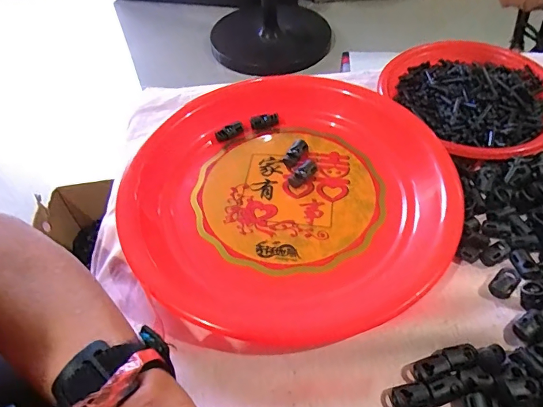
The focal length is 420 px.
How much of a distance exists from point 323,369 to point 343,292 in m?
0.054

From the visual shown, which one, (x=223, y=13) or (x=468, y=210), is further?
(x=223, y=13)

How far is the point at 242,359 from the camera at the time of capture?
267 millimetres

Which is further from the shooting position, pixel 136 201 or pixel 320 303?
pixel 136 201

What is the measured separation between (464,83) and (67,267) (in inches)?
14.55

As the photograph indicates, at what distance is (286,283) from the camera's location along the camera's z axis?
0.298m

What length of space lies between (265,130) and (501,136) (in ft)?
0.685

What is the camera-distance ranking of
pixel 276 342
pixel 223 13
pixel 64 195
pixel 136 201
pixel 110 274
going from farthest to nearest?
1. pixel 223 13
2. pixel 64 195
3. pixel 136 201
4. pixel 110 274
5. pixel 276 342

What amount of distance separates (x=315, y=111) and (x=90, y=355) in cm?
28.9

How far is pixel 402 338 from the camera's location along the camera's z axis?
268mm

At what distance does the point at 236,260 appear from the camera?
1.019 ft

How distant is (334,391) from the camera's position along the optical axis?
25.5cm

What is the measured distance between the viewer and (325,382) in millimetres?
258

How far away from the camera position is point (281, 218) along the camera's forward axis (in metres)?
0.332

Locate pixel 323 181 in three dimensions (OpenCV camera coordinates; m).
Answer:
(0.044, -0.018, 0.353)

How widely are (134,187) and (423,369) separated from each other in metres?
0.259

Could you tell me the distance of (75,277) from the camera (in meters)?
0.251

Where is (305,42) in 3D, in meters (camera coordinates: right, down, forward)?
(0.119, -0.556, 1.443)

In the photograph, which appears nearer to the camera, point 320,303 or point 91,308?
point 91,308

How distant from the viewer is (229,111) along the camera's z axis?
0.393 m

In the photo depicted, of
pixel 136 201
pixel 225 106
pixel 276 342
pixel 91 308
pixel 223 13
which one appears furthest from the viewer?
pixel 223 13

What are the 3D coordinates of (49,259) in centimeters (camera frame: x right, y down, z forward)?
(-13.5, 3.4, 25.4)

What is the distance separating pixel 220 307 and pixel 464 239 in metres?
0.181
